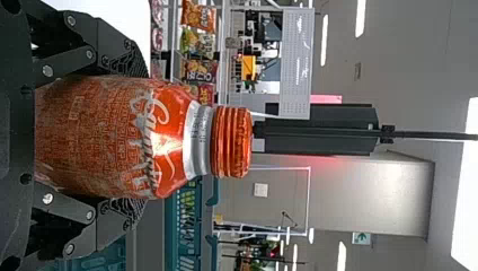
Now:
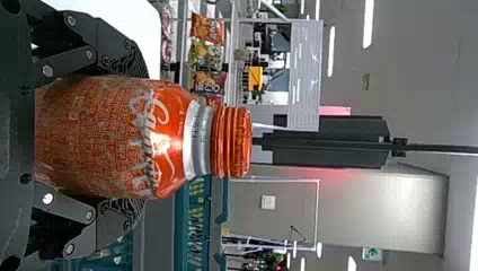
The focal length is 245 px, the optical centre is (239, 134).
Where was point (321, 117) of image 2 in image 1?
[312, 106]
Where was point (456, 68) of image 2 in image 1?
[444, 57]
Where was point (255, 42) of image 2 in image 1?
[247, 30]
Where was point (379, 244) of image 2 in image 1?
[368, 228]
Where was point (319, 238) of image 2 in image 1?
[310, 224]
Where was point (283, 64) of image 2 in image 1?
[276, 54]
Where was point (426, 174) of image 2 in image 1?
[412, 161]
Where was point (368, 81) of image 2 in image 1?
[359, 70]
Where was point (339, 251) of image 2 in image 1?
[330, 236]
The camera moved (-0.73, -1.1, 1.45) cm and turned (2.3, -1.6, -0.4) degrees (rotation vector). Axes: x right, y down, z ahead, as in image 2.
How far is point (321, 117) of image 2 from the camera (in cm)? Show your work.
In image 1: (312, 106)
Lens distortion: small
Without the rotation = (312, 106) rotated by (-2.3, 1.6, 0.4) degrees = (319, 116)
Parallax in x = 319 - 321 = -2 px, too small to triangulate
Depth by eye ≈ 160.2 cm
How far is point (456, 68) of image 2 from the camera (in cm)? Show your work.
In image 1: (444, 57)
Lens distortion: small
Without the rotation = (444, 57) rotated by (-2.3, 1.6, 0.4) degrees = (454, 67)
Parallax in x = 454 - 456 = -2 px, too small to triangulate
Depth by eye ≈ 217.3 cm
